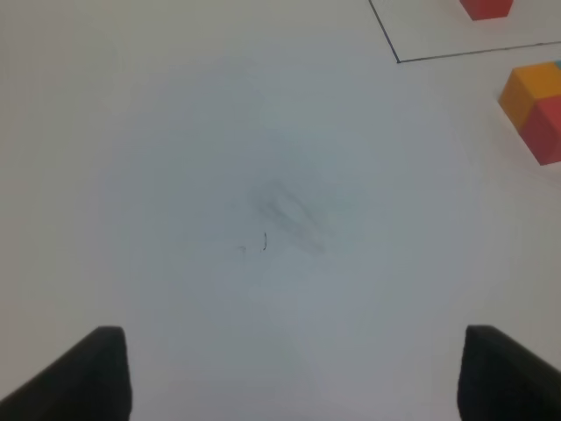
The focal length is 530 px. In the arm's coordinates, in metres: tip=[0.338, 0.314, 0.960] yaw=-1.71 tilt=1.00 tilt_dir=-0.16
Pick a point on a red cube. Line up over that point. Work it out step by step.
Red cube: at (540, 132)
Where the gripper would land: below the image
Offset right in the image ≈ 0.219 m
Offset up in the image ≈ 0.261 m
Image right, in the arm's axes = (cos(yaw), sin(yaw)) = (cos(-1.71), sin(-1.71)) = (-0.139, -0.990)
Image up, in the arm's axes = (-sin(yaw), cos(yaw)) = (0.990, -0.139)
Move = offset right · image right + offset up · image up = 0.219 · (-0.139, -0.990) + 0.261 · (0.990, -0.139) = (0.228, -0.253) m
Goal = tip + move = (0.338, 0.314) + (0.228, -0.253) = (0.566, 0.061) m
Distance to move = √(0.228² + (-0.253)²) = 0.341 m
Lined up to begin with (within 0.02 m)? 0.341 ≥ 0.02, so no
